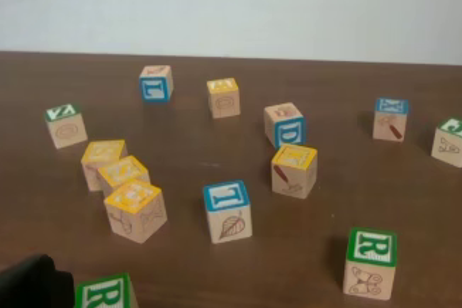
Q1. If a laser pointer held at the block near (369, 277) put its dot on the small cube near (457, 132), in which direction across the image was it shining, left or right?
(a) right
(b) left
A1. (a)

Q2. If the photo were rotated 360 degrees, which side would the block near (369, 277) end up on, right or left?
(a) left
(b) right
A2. (b)

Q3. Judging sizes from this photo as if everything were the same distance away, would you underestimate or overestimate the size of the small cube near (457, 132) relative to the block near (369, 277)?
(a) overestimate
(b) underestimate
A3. (b)

